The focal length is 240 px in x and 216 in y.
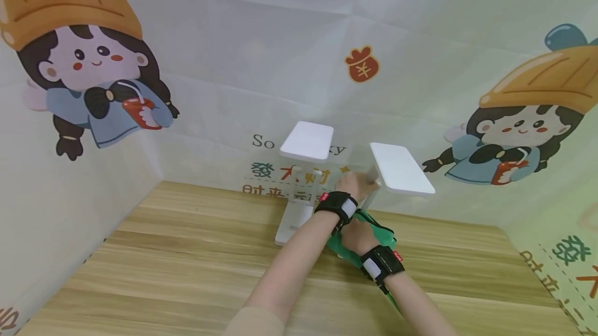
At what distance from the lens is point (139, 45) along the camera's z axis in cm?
44.6

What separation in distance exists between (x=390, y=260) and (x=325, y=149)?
0.809 ft

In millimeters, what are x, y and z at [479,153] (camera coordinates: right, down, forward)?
(384, -33, 533)

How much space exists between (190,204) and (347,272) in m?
0.44

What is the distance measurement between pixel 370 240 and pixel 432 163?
0.25m

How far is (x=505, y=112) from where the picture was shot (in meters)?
0.46

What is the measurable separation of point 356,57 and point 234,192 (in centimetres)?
50.9

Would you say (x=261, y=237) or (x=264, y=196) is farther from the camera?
(x=264, y=196)

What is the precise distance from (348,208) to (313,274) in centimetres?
20.5

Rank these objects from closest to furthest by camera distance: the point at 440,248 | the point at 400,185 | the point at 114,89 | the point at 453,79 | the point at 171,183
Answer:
the point at 400,185, the point at 453,79, the point at 114,89, the point at 440,248, the point at 171,183

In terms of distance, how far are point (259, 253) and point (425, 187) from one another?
0.39 metres

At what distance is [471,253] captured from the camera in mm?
618

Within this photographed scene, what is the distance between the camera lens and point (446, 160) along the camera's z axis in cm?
54.6

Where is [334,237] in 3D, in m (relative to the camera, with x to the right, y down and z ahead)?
(0.065, 0.178, 0.546)

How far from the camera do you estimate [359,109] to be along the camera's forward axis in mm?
475

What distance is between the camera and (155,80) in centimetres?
49.0

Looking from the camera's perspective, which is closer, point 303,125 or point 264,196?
point 303,125

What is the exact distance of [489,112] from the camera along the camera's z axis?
18.17 inches

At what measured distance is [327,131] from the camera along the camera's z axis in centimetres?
43.5

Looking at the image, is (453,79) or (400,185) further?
(453,79)

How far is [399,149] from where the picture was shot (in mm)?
435

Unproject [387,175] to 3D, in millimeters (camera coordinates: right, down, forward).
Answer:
(121, 15, 359)

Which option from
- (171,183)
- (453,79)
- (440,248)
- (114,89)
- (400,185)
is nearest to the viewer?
(400,185)
